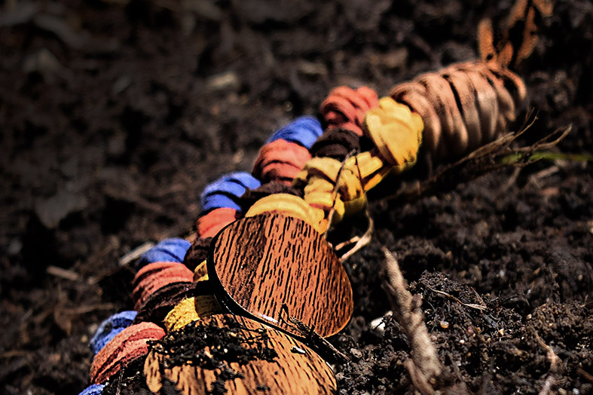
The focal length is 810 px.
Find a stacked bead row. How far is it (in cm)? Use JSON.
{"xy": [302, 194], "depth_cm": 10.5}
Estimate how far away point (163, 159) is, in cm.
14.3
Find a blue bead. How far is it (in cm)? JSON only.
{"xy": [227, 191], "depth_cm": 10.7}
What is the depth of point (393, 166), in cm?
10.6
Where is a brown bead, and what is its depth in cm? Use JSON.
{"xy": [240, 373], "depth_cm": 8.2}
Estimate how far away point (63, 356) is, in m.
0.111
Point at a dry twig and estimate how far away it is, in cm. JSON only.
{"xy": [411, 329], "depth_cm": 8.3}
